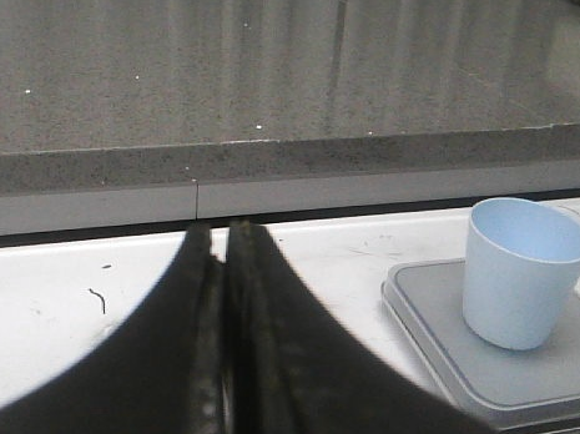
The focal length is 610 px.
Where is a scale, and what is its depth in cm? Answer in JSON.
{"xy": [555, 397], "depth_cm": 38.9}
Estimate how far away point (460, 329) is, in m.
0.438
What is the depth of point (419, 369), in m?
0.451
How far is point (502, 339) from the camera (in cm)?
41.8
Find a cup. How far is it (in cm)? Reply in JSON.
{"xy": [513, 303], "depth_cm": 40.0}
